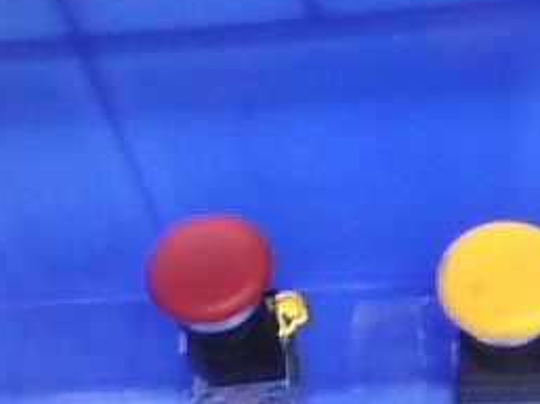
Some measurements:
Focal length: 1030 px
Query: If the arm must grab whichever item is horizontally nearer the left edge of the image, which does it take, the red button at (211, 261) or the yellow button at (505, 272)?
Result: the red button
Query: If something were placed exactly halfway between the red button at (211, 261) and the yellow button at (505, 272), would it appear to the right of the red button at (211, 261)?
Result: yes
